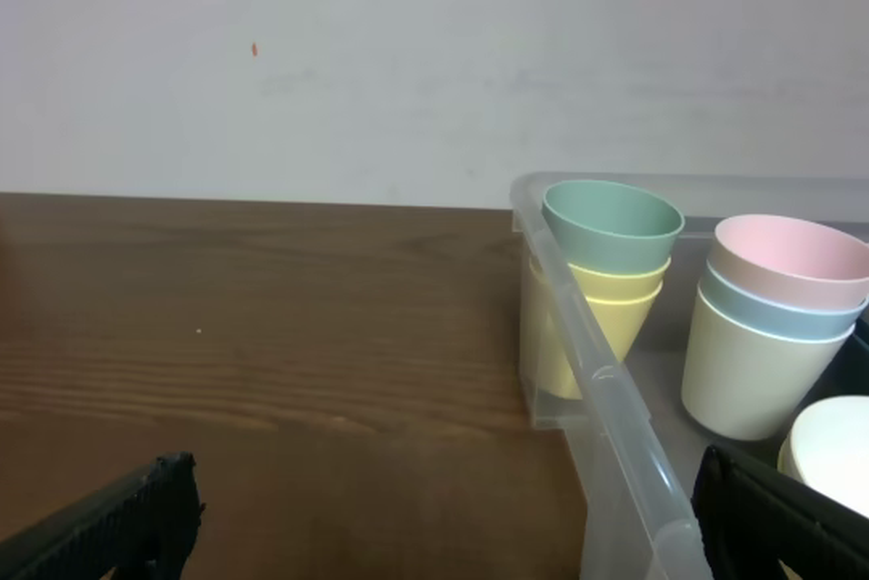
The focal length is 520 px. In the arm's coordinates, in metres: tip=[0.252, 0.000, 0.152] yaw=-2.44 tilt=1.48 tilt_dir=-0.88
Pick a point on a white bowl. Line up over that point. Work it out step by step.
White bowl: pixel (868, 443)
Where the gripper would land: below the image
Error right in the image: about 0.208 m
Error up in the image: about 0.105 m
Image right, in the arm's axes = (cos(yaw), sin(yaw)) = (cos(-2.44), sin(-2.44)) = (-0.764, -0.645)
Image up, in the arm's axes = (-sin(yaw), cos(yaw)) = (0.645, -0.764)
Move = error right * image right + error up * image up = 0.208 * (-0.764, -0.645) + 0.105 * (0.645, -0.764) = (-0.091, -0.214) m
New position = tip + move = (0.252, 0.000) + (-0.091, -0.214) = (0.161, -0.214) m
Distance to move = sqrt((-0.091)^2 + (-0.214)^2) = 0.233 m
Lined up already (within 0.02 m)? 0.233 >= 0.02, so no
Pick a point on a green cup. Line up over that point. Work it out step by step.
Green cup: pixel (628, 244)
Where the gripper would land: below the image
Error right in the image: about 0.096 m
Error up in the image: about 0.166 m
Image right, in the arm's axes = (cos(yaw), sin(yaw)) = (cos(-2.44), sin(-2.44)) = (-0.764, -0.645)
Image up, in the arm's axes = (-sin(yaw), cos(yaw)) = (0.645, -0.764)
Move = error right * image right + error up * image up = 0.096 * (-0.764, -0.645) + 0.166 * (0.645, -0.764) = (0.034, -0.189) m
New position = tip + move = (0.252, 0.000) + (0.034, -0.189) = (0.286, -0.189) m
Distance to move = sqrt(0.034^2 + (-0.189)^2) = 0.192 m
Lined up already (within 0.02 m)? 0.192 >= 0.02, so no
